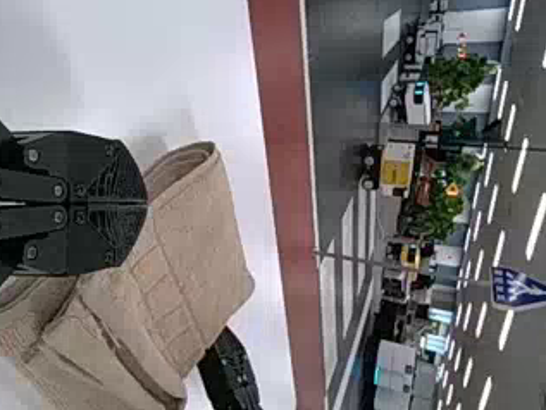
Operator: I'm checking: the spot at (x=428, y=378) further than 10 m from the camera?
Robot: no
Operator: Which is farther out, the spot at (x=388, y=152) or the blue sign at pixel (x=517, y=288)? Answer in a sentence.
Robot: Between the spot at (x=388, y=152) and the blue sign at pixel (x=517, y=288), the greater distance from the camera belongs to the spot at (x=388, y=152).
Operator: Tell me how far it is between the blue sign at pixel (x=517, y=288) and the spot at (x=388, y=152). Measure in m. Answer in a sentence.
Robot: A string stretched from the blue sign at pixel (x=517, y=288) to the spot at (x=388, y=152) would measure 2.78 m.
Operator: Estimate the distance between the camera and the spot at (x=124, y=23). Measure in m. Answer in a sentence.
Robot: The spot at (x=124, y=23) appears at a camera distance of 0.27 m.
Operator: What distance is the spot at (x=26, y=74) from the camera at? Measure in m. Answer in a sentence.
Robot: The spot at (x=26, y=74) sits 0.21 m from the camera.
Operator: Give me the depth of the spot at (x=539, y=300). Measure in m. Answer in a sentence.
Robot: The spot at (x=539, y=300) sits 2.76 m from the camera.
